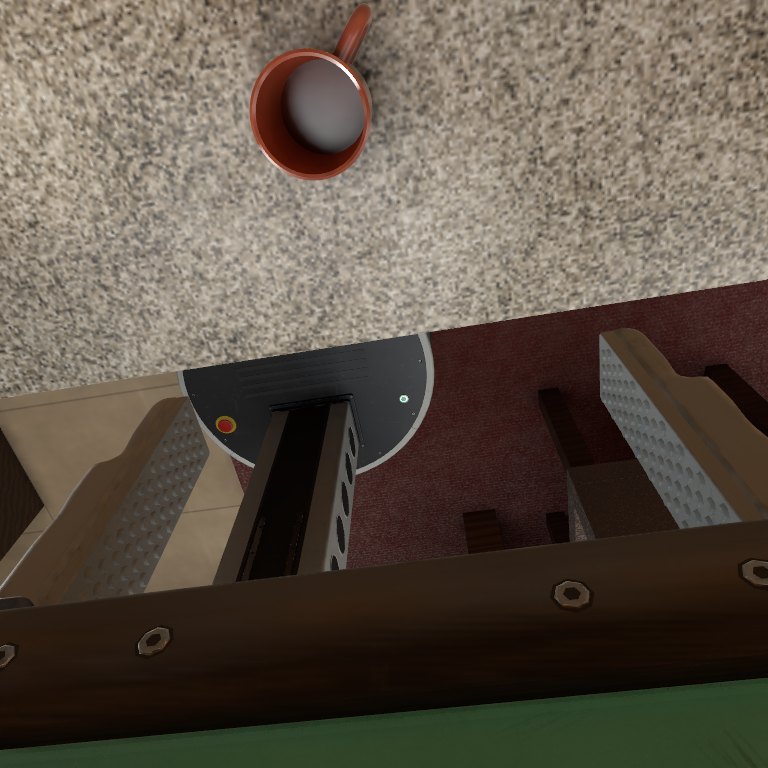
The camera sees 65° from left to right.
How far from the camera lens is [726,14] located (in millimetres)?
440

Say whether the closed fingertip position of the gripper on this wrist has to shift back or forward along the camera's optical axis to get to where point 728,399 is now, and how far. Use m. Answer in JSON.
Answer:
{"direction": "back", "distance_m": 0.047}

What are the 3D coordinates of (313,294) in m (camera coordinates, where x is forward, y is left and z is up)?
(0.550, 0.065, 0.082)

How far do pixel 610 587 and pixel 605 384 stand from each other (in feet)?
0.31

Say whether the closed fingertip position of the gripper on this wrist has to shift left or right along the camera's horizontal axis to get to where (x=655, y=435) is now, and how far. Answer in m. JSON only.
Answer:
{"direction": "right", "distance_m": 0.054}

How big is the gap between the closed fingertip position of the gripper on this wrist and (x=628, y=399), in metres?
0.06

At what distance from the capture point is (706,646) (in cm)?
6.0

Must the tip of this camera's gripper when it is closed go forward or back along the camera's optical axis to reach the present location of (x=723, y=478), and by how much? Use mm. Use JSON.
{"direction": "back", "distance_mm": 65}

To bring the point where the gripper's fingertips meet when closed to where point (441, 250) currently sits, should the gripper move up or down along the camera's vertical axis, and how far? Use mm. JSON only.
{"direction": "up", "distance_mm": 121}

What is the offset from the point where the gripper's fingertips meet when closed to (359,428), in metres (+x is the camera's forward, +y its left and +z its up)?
(1.213, 0.059, -0.099)

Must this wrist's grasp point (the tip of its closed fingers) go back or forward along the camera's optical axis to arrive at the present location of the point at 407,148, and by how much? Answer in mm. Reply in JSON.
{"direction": "forward", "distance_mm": 323}

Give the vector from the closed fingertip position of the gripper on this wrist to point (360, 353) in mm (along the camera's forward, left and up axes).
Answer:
(1129, 53, 69)

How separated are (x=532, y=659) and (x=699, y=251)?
54.9 centimetres

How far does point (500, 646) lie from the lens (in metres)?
0.06

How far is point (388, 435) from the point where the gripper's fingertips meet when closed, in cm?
123.4

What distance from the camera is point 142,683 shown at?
6.8cm

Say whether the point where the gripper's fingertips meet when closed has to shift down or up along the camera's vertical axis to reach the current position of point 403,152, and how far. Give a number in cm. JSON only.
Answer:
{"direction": "up", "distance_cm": 19.3}

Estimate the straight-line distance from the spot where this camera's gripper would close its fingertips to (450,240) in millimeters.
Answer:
385

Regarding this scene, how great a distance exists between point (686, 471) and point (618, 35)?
1.490ft

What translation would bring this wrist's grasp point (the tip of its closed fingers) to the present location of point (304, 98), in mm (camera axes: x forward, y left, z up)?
(302, 64, 226)
